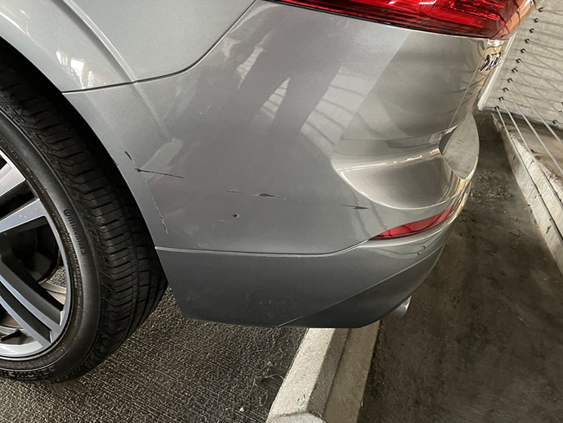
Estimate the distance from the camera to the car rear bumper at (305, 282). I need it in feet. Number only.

4.7

